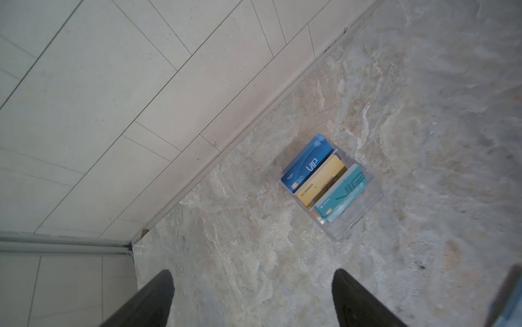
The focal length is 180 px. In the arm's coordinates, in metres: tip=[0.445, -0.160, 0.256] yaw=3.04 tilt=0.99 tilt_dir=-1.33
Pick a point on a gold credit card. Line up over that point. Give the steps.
Gold credit card: at (332, 168)
Where the gripper would land: (320, 270)
Error right in the image ≈ 0.048 m
Error up in the image ≈ 0.135 m
Image right, in the arm's axes = (cos(yaw), sin(yaw)) = (cos(3.04), sin(3.04)) = (-0.995, 0.101)
Image up, in the arm's axes = (-sin(yaw), cos(yaw)) = (-0.101, -0.995)
Move = error right × image right + error up × image up = 0.048 × (-0.995, 0.101) + 0.135 × (-0.101, -0.995) = (-0.061, -0.129) m
New position = tip + move = (0.445, -0.160) + (-0.061, -0.129) = (0.384, -0.289) m
Distance to move = √((-0.061)² + (-0.129)²) = 0.143 m
Already lined up (within 0.02 m)? 0.143 ≥ 0.02, so no
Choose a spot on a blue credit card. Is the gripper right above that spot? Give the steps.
Blue credit card: at (316, 152)
Where the gripper would land: (320, 270)
Error right in the image ≈ 0.029 m, after correcting for the viewing angle (in raw pixels, the point is left of the landing spot)
Error up in the image ≈ 0.162 m
Image right, in the arm's axes = (cos(yaw), sin(yaw)) = (cos(3.04), sin(3.04)) = (-0.995, 0.101)
Image up, in the arm's axes = (-sin(yaw), cos(yaw)) = (-0.101, -0.995)
Move = error right × image right + error up × image up = 0.029 × (-0.995, 0.101) + 0.162 × (-0.101, -0.995) = (-0.045, -0.158) m
New position = tip + move = (0.445, -0.160) + (-0.045, -0.158) = (0.400, -0.318) m
Distance to move = √((-0.045)² + (-0.158)²) = 0.164 m
Lined up (within 0.02 m)? 0.164 ≥ 0.02, so no
